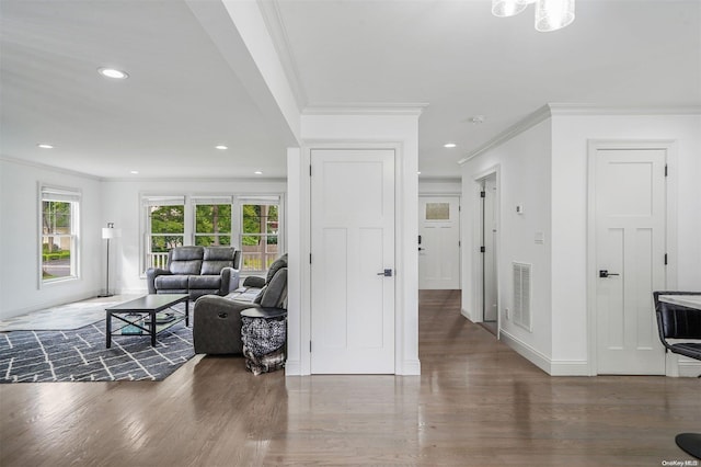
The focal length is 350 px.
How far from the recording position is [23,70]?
250 cm

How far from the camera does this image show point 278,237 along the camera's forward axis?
7.85 meters

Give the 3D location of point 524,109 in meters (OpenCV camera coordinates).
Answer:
(1.67, -1.20, 3.35)

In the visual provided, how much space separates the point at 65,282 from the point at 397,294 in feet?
21.8

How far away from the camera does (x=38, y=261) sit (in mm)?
5922

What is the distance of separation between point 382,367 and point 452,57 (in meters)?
2.67

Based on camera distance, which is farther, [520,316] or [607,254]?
[520,316]

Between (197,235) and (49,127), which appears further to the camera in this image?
(197,235)

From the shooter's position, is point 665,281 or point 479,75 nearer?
point 479,75

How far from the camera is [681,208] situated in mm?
3227

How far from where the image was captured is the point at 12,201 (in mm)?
5465

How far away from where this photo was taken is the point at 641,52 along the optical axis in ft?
7.55

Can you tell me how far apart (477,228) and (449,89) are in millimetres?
2933

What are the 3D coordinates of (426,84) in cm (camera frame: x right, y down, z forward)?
(61, -118, 278)

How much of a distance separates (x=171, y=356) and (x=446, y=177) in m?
6.24

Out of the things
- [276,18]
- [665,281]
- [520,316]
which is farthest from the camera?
[520,316]

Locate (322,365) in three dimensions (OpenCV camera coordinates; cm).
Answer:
(-27, 126, 331)

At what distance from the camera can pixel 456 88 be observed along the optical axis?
2861mm

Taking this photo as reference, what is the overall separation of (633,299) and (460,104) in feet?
7.98

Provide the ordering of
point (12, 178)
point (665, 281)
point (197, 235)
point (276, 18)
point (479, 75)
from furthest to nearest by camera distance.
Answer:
point (197, 235)
point (12, 178)
point (665, 281)
point (479, 75)
point (276, 18)

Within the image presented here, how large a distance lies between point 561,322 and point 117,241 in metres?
8.38

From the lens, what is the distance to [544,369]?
337cm

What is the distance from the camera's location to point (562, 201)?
329 centimetres
